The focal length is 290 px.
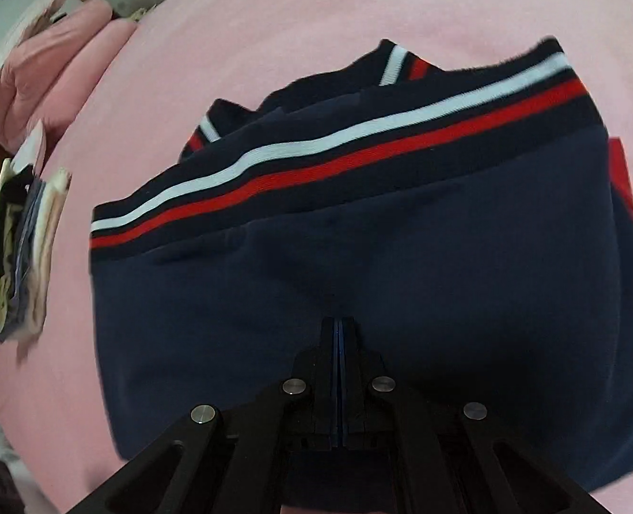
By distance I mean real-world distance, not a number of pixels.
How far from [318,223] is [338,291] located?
1.18 inches

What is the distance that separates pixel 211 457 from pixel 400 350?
77 mm

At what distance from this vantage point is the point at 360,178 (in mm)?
119

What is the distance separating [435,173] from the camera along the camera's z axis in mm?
109

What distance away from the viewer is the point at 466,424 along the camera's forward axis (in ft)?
0.191

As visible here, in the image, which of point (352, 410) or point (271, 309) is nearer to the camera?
point (352, 410)

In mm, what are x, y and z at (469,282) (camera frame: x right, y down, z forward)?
(56, 10, 97)

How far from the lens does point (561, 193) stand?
85mm

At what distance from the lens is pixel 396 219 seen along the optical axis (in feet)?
0.371

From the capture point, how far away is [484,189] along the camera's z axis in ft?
0.336

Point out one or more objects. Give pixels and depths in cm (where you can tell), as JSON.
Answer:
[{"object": "navy garment", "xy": [419, 263], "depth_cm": 10.7}, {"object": "striped band", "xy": [324, 159]}]

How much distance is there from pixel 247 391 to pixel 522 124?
0.173 meters

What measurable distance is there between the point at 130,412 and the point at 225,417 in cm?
13.3

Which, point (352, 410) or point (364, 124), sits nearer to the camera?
point (352, 410)

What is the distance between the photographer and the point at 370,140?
0.393 feet

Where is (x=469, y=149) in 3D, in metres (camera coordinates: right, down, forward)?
(0.064, -0.045, 0.105)

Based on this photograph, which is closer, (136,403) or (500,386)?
(500,386)

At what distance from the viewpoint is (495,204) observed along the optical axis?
0.099 m
